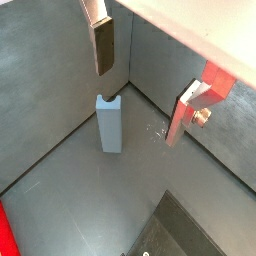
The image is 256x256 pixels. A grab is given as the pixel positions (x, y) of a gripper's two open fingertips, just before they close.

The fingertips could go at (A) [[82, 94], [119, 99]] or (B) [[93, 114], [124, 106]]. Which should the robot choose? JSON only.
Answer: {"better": "B", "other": "misses"}

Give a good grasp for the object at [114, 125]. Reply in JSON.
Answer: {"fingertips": [[93, 119], [126, 118]]}

